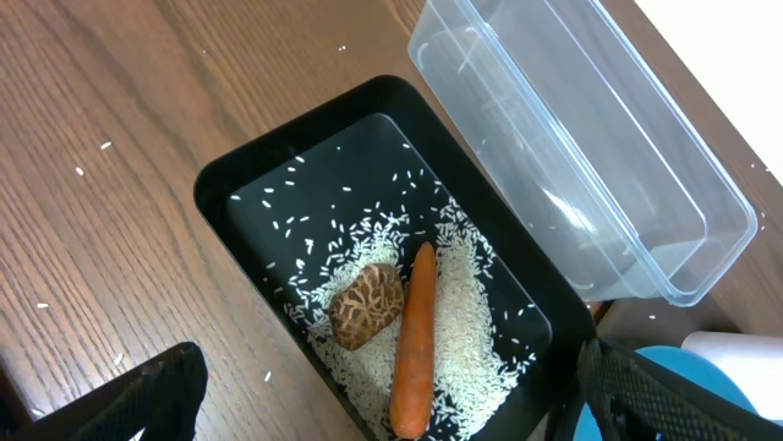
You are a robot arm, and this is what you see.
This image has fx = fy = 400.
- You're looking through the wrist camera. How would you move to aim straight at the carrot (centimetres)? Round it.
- 1 cm right and 13 cm down
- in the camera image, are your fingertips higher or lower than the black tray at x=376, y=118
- Lower
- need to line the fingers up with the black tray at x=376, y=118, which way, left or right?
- Left
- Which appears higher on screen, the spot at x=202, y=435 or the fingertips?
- The fingertips
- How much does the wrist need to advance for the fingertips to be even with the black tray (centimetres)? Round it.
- 28 cm
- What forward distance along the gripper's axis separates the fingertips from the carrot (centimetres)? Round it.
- 13 cm
